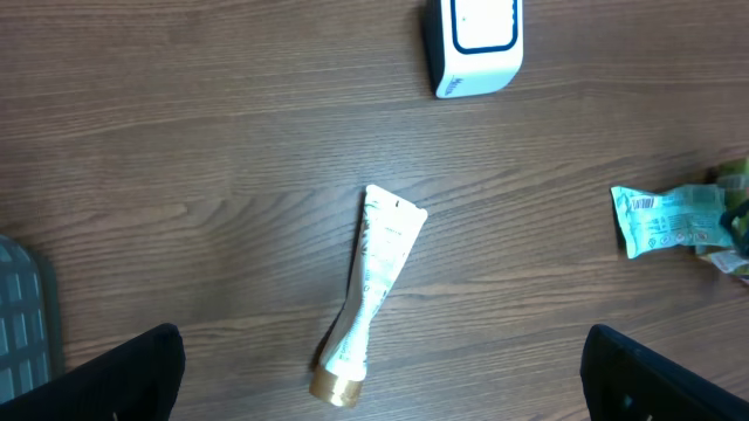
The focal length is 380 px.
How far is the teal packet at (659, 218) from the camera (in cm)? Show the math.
Actual size ≈ 12.8 cm
Endpoints: (619, 223), (724, 210)
Size in the image = sqrt((724 - 619)^2 + (223 - 210)^2) = 106 px
Depth = focal length * actual size / size in the image = 380 * 12.8 / 106 = 45.9 cm
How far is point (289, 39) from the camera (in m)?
0.421
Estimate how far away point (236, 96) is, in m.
0.407
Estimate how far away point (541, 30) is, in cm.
47.2
